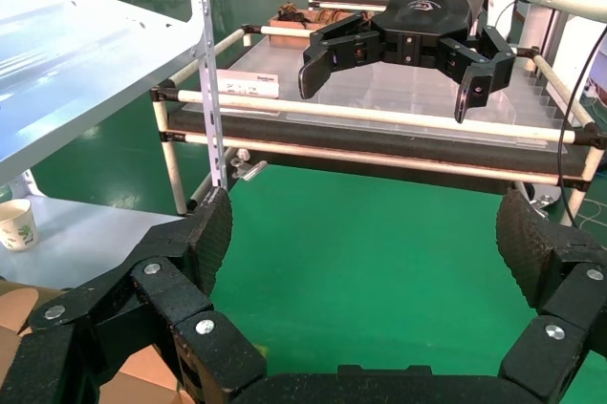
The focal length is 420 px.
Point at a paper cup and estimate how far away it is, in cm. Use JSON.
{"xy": [10, 223], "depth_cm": 76.1}
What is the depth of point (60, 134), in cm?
38.5
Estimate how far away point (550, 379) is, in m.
0.07
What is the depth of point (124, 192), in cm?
207.9
